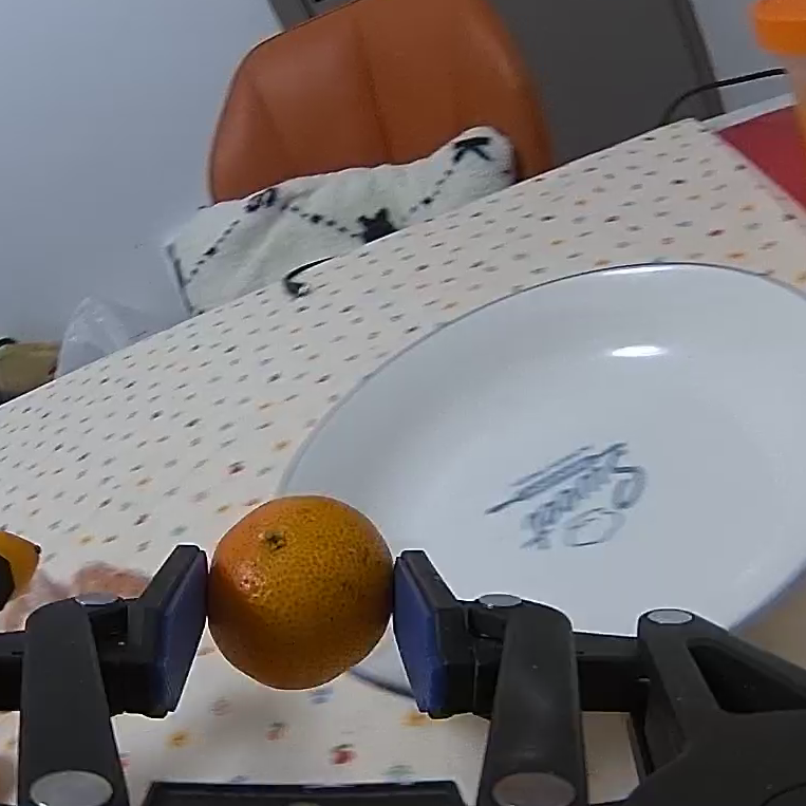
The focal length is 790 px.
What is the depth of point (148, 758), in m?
0.25
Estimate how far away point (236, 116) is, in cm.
102.8
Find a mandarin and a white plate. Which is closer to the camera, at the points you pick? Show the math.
Mandarin: at (301, 593), depth ≈ 12.9 cm
White plate: at (685, 355), depth ≈ 27.5 cm
Depths: 12.9 < 27.5
Answer: mandarin
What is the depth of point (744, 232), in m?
0.35
